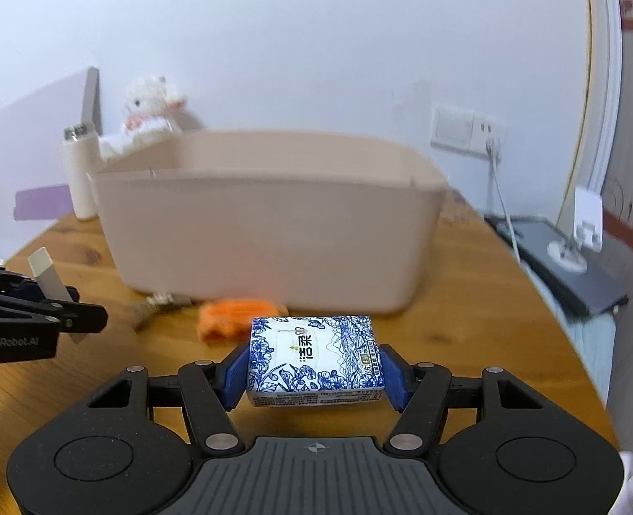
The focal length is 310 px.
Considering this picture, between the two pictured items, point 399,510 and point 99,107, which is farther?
point 99,107

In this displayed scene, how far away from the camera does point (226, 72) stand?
55.1 centimetres

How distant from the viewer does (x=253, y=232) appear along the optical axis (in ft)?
0.667

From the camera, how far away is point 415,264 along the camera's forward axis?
224 millimetres

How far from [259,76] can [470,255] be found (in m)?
0.514

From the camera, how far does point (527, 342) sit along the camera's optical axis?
0.758 feet

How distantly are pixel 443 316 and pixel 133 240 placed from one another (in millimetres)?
270

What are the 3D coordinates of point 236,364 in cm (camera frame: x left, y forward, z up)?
(3.0, 11.0, -4.0)

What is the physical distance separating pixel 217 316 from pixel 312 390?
0.112 metres

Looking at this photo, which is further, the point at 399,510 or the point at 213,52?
the point at 213,52

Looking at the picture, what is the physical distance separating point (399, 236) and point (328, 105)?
0.474 metres

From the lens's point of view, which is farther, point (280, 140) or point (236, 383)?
point (280, 140)

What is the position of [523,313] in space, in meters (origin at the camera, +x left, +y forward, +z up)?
(-0.212, 0.267, -0.054)

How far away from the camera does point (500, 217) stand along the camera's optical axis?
0.605 metres

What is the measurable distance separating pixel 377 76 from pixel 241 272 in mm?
514

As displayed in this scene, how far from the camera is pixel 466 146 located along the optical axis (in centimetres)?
57.9

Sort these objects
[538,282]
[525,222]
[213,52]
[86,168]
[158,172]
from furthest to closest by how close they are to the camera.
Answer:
[525,222]
[213,52]
[538,282]
[86,168]
[158,172]

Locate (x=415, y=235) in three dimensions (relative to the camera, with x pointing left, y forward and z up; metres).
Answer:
(-0.067, 0.206, 0.015)

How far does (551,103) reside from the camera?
0.492 metres

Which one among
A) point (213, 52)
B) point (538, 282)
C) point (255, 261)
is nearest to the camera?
point (255, 261)

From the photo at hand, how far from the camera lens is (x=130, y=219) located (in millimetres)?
204

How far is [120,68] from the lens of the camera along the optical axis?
536 mm

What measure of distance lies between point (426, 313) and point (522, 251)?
1.196 feet
